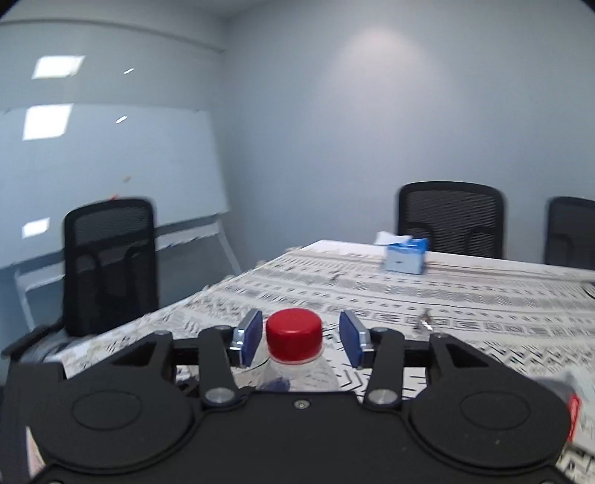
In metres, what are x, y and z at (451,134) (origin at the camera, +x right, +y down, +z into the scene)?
(0.945, -0.711, 1.403)

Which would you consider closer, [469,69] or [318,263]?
[318,263]

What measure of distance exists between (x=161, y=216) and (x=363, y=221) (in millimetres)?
1375

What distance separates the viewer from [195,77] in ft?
6.466

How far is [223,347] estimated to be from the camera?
0.266 feet

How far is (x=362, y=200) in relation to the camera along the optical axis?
5.888 feet

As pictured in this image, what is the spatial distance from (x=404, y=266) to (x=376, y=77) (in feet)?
4.892

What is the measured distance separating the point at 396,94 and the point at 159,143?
5.455 ft

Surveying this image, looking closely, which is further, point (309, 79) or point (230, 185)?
point (230, 185)

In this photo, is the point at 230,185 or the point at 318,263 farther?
the point at 230,185

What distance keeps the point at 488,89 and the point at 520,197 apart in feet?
2.287

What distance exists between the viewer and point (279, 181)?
6.840ft

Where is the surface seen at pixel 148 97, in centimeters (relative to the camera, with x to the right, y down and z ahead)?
(-113.0, -114.9, 163.2)

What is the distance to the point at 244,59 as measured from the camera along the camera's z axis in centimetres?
206.3

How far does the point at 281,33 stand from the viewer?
183.4 centimetres

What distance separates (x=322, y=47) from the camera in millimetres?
1698

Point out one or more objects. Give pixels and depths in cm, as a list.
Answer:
- whiteboard (112, 164): 139.8 cm
- cap (295, 335): 12.1 cm

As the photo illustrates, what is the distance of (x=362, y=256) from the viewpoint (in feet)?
2.971
